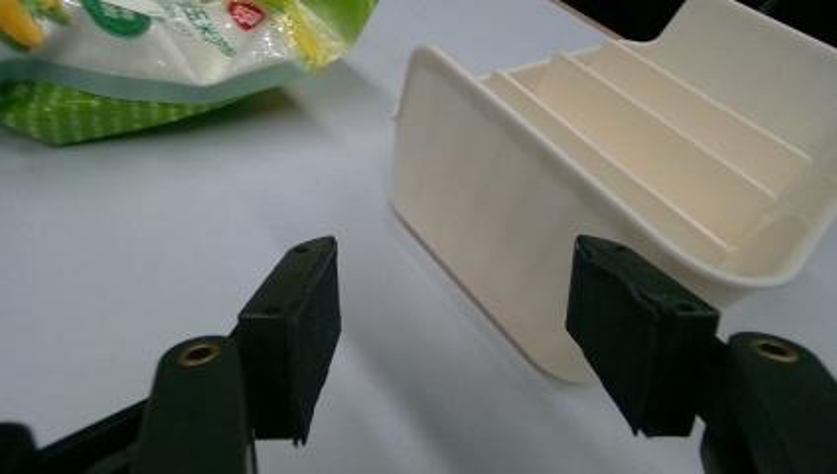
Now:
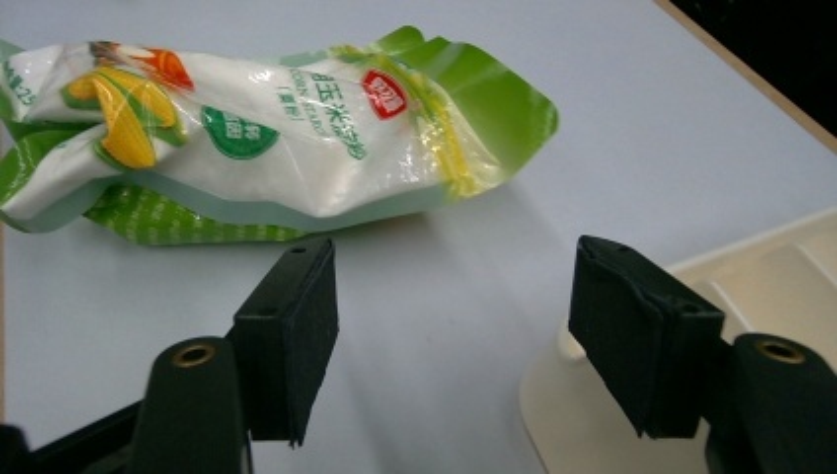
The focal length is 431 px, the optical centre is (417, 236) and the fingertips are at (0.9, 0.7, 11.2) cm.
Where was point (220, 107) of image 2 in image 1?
out of view
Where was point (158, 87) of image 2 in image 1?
out of view
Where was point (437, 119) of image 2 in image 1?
[288, 13]
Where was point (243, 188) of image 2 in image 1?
[129, 66]
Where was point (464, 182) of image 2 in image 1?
[320, 57]
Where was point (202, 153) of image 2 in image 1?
[86, 31]
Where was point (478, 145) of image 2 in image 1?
[324, 27]
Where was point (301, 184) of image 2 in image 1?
[180, 59]
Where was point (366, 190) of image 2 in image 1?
[237, 64]
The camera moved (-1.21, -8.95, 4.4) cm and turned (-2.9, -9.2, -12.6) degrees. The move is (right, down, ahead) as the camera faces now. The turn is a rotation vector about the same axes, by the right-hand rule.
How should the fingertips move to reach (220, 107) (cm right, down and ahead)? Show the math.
In image 1: out of view, so can't triangulate
Estimated depth ≈ 15.0 cm
Right of the camera = (x − centre x) × depth ÷ focal length = (220 − 417) × 15.0 ÷ 431 = -6.9 cm
Down from the camera = (y − centre y) × depth ÷ focal length = (107 − 236) × 15.0 ÷ 431 = -4.5 cm
Offset = (right, down, depth) − fingertips = (-6.9, -4.5, 15.0) − (0.9, 0.7, 11.2) = (-7.8, -5.2, 3.8) cm
Between the fingers? no
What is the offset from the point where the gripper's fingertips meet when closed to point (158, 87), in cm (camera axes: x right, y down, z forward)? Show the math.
In image 1: out of view, so can't triangulate
Estimated depth ≈ 13.7 cm
Right of the camera = (x − centre x) × depth ÷ focal length = (158 − 417) × 13.7 ÷ 431 = -8.2 cm
Down from the camera = (y − centre y) × depth ÷ focal length = (87 − 236) × 13.7 ÷ 431 = -4.7 cm
Offset = (right, down, depth) − fingertips = (-8.2, -4.7, 13.7) − (0.9, 0.7, 11.2) = (-9.1, -5.4, 2.5) cm
Between the fingers? no
